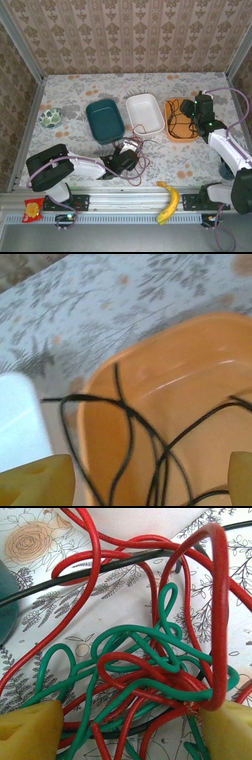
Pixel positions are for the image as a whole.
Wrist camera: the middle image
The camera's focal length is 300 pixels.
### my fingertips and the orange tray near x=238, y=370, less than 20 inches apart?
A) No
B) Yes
B

